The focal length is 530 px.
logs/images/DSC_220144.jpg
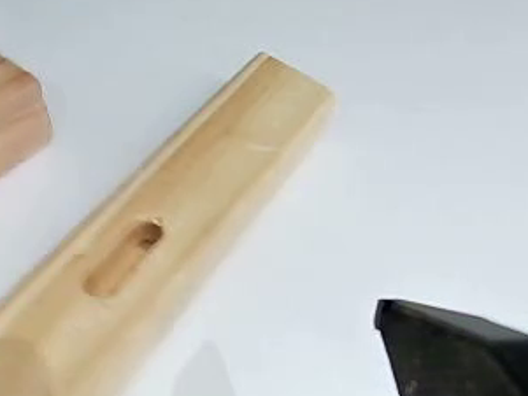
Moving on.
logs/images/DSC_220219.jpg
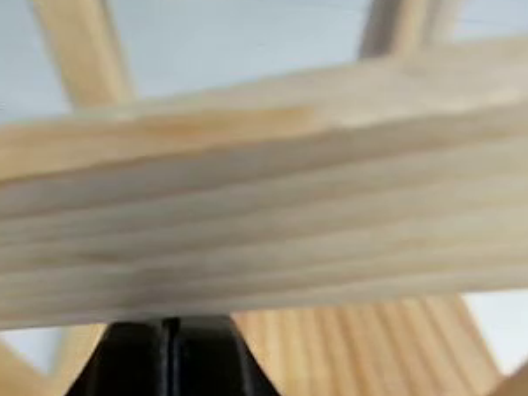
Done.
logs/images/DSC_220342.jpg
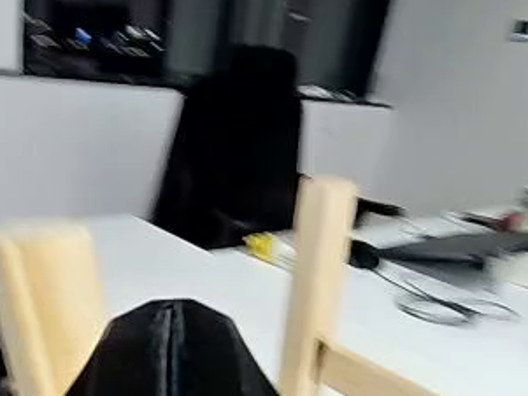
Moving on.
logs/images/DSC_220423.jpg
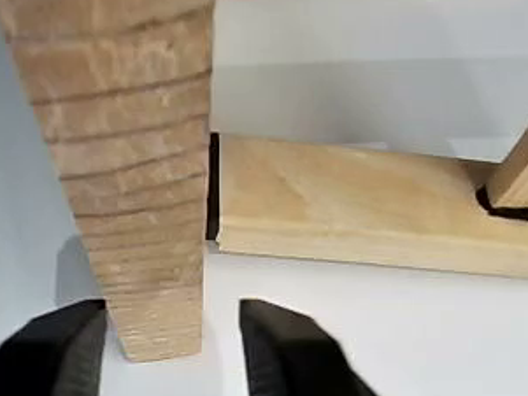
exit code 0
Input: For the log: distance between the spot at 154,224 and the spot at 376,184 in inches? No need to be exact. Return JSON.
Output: {"value_in": 3}
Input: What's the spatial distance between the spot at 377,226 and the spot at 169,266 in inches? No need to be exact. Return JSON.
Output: {"value_in": 3}
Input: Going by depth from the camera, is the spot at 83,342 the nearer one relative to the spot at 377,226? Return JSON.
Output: {"value": true}
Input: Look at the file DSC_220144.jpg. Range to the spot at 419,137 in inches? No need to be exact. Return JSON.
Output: {"value_in": 9}
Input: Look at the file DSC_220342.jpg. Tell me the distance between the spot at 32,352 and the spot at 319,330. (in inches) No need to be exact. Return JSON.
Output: {"value_in": 5}
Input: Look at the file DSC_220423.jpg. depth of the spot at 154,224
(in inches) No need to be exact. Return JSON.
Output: {"value_in": 4}
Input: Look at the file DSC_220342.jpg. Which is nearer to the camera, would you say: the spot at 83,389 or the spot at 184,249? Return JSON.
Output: {"value": "spot at 83,389"}
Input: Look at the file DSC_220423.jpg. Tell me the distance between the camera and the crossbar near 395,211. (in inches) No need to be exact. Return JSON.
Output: {"value_in": 6}
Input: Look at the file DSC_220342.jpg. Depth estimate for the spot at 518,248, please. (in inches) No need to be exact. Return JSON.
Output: {"value_in": 37}
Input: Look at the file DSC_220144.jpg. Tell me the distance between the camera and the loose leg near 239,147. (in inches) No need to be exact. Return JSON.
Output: {"value_in": 8}
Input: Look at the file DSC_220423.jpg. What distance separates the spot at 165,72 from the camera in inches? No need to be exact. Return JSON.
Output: {"value_in": 3}
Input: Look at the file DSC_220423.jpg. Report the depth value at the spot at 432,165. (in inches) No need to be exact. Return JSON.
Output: {"value_in": 6}
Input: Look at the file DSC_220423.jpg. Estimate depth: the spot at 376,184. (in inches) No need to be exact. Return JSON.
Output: {"value_in": 6}
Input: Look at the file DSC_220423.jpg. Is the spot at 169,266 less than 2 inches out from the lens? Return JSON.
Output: {"value": false}
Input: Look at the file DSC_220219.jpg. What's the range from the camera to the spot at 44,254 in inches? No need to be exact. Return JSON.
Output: {"value_in": 3}
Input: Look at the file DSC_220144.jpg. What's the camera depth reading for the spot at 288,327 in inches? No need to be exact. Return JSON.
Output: {"value_in": 7}
